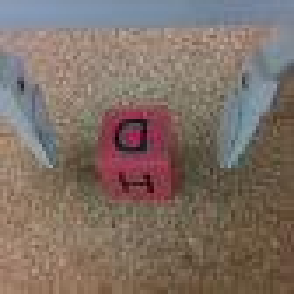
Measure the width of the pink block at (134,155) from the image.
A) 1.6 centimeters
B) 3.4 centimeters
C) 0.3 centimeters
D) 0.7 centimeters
B

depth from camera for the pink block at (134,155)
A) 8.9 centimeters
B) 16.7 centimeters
B

